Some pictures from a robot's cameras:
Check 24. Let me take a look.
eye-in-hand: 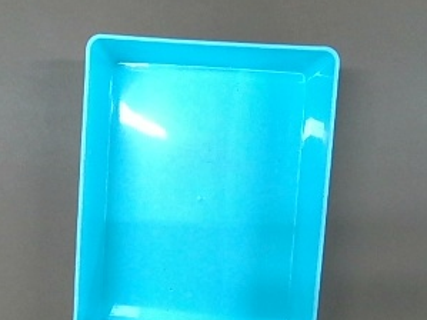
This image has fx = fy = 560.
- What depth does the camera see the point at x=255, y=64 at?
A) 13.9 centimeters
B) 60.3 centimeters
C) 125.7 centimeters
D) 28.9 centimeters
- B) 60.3 centimeters
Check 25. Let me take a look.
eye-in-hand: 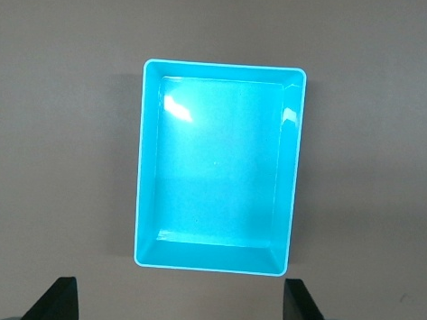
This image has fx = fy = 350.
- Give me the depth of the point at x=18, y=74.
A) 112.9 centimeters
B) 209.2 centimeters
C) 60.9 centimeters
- C) 60.9 centimeters
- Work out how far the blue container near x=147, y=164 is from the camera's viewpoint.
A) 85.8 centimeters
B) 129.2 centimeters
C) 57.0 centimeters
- C) 57.0 centimeters
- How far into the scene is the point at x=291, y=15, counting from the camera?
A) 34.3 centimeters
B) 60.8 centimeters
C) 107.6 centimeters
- B) 60.8 centimeters
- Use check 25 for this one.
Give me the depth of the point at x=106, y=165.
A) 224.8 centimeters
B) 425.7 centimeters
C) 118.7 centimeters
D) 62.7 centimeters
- D) 62.7 centimeters
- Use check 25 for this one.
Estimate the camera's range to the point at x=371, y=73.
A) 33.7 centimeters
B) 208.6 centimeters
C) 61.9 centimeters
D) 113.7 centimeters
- C) 61.9 centimeters
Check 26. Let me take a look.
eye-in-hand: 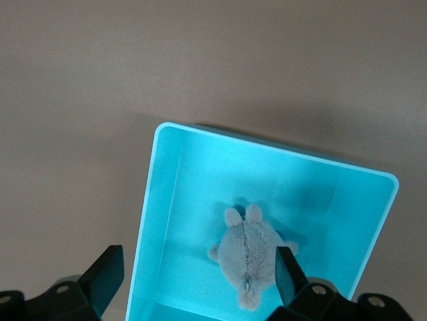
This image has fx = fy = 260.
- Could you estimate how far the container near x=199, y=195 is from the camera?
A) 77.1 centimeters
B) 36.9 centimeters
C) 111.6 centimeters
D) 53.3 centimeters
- B) 36.9 centimeters
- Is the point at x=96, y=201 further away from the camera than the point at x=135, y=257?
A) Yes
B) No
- A) Yes
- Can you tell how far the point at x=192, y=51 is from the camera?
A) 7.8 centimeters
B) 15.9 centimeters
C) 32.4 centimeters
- C) 32.4 centimeters
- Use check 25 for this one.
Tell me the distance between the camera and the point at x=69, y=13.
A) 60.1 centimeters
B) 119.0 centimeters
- A) 60.1 centimeters
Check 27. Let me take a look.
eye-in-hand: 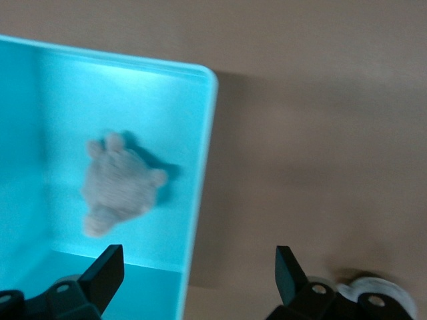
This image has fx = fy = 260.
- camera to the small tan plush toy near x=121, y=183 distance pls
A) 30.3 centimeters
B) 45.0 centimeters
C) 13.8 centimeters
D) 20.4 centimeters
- A) 30.3 centimeters
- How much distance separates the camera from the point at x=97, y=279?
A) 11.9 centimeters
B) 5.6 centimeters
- A) 11.9 centimeters
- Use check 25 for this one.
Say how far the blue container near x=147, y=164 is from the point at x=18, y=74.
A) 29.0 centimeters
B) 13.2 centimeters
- A) 29.0 centimeters
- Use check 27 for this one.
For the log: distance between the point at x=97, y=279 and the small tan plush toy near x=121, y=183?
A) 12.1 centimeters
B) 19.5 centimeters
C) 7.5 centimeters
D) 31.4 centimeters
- B) 19.5 centimeters
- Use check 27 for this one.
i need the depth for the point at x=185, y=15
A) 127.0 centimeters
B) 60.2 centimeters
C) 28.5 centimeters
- C) 28.5 centimeters
